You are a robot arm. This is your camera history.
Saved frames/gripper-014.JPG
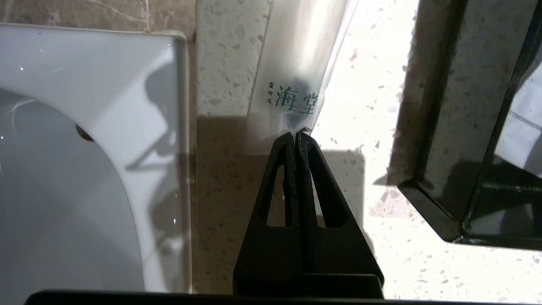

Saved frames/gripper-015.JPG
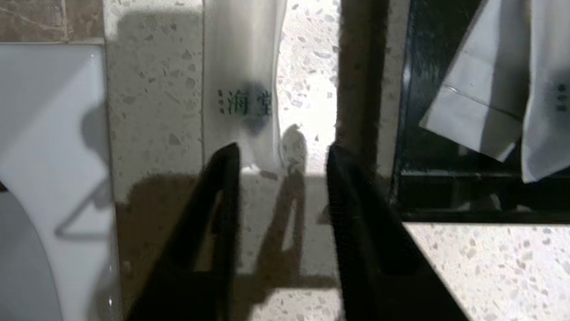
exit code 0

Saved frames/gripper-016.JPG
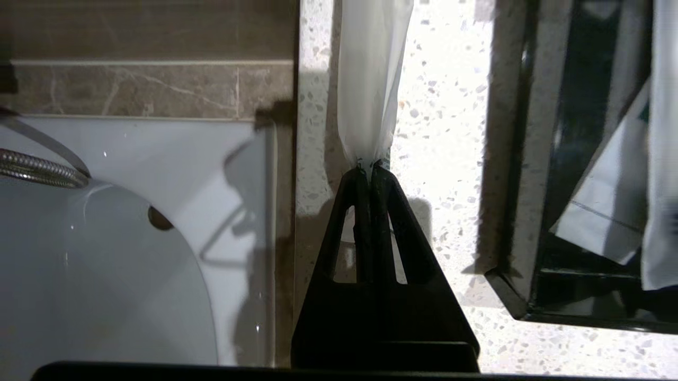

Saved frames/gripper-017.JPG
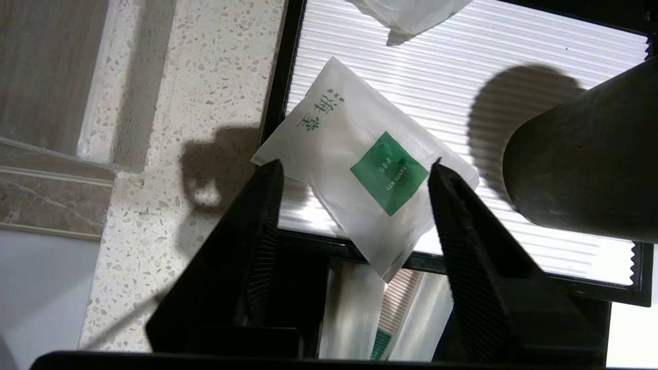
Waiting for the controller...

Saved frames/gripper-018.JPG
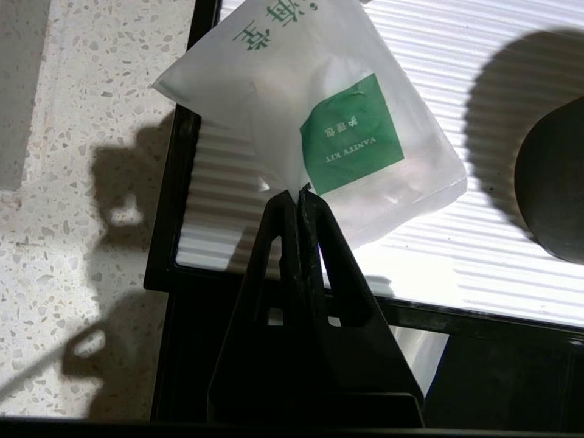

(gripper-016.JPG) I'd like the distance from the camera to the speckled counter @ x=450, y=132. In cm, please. Approximately 17.6cm.
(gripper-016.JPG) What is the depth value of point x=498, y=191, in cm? Approximately 17.7cm.
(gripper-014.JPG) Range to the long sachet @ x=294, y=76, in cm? Approximately 12.2cm.
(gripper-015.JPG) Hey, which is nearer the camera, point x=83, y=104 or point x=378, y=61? Point x=378, y=61.
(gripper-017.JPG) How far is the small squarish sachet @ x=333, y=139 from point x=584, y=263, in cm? Approximately 15.8cm.
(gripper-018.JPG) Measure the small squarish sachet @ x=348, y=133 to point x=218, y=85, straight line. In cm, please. Approximately 4.5cm.
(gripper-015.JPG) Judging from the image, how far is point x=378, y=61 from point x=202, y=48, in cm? Approximately 7.3cm.
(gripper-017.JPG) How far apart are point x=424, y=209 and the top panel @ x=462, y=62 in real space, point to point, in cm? Approximately 10.0cm.
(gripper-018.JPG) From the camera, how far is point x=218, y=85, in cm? Approximately 12.8cm.
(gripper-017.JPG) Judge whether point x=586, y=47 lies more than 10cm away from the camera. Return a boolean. True
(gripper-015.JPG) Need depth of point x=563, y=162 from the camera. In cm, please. Approximately 13.6cm.
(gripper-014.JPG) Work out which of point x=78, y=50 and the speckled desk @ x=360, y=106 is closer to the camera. The speckled desk @ x=360, y=106.
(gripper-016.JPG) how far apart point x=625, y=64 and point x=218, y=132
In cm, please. Approximately 47.3cm.
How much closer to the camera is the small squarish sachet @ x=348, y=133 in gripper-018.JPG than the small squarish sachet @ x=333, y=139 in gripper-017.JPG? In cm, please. 4.4cm.
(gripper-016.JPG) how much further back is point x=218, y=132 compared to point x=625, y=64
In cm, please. Approximately 35.5cm.
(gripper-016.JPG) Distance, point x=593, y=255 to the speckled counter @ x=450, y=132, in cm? Approximately 9.1cm.
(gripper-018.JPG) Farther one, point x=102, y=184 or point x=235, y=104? Point x=102, y=184.
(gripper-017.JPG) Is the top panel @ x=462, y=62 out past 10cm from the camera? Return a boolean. True
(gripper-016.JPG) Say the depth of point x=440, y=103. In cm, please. Approximately 17.5cm.
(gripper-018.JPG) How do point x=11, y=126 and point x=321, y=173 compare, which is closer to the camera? Point x=321, y=173.
